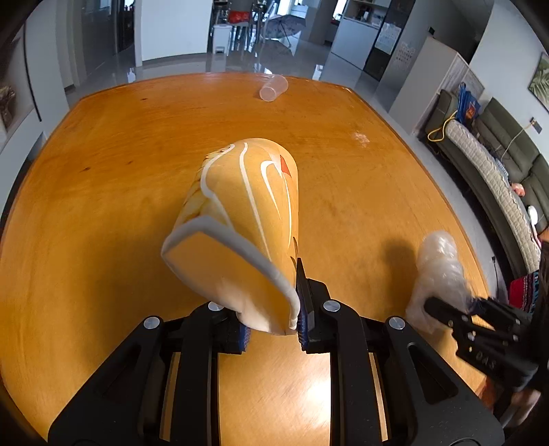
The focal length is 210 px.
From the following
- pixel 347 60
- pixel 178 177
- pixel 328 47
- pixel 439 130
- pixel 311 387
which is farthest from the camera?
pixel 328 47

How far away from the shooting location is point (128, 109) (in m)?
0.27

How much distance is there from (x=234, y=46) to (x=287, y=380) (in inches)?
126.81

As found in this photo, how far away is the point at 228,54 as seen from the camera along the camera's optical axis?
193.9 centimetres

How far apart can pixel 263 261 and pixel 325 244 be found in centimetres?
14.2

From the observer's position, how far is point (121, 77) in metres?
1.29

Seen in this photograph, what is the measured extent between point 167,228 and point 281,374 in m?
0.15

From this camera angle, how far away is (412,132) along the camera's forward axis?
1.49 m

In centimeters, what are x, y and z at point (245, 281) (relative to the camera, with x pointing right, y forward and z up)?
(-1.0, 7.0, -2.1)

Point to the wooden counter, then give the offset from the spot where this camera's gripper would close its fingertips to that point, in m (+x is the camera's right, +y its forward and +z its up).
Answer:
(103, 206), offset (-0.181, 0.039, 0.051)

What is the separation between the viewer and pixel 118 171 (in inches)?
7.76

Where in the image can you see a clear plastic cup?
[273,88]

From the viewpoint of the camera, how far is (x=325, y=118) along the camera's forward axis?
345 millimetres

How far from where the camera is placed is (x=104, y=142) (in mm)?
219

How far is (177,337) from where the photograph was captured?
0.209 ft

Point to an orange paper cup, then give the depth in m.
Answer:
(247, 220), 0.068 m

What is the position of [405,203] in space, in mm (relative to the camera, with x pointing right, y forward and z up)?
(186, 262, 26)

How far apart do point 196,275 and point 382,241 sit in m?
0.21

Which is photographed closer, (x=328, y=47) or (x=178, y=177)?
(x=178, y=177)

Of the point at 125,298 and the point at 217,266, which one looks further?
the point at 125,298
